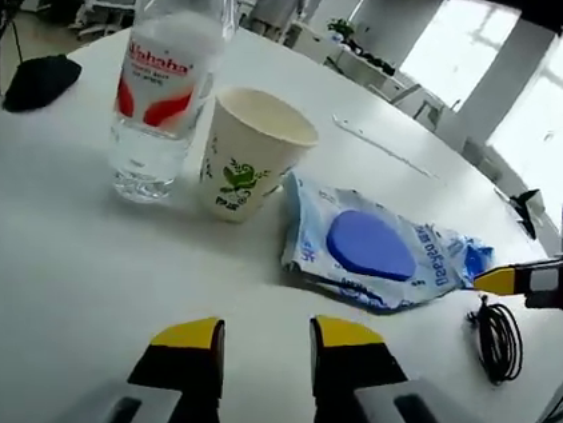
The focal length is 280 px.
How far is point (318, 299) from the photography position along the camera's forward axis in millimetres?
199

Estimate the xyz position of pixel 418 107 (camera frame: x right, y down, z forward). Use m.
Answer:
(1.843, -1.357, 3.258)

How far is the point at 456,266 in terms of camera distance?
0.318m

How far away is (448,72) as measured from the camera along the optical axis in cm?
301.1

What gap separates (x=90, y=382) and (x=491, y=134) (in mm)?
3313

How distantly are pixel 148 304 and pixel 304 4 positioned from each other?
2.944 metres

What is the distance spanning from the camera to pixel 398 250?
0.904 feet

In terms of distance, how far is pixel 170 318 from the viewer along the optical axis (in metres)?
0.141

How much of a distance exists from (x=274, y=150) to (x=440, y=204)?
45.4cm

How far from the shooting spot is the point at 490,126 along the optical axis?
230.8 cm

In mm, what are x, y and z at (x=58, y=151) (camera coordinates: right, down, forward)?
(-176, -45, 166)

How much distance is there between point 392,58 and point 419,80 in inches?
39.21

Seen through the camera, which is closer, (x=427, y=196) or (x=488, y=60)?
(x=427, y=196)

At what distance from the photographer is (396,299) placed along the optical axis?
22.7 cm

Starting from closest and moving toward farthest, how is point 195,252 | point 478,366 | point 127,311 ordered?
1. point 127,311
2. point 195,252
3. point 478,366

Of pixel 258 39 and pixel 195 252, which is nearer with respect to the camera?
pixel 195 252

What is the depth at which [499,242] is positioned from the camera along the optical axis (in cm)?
57.1
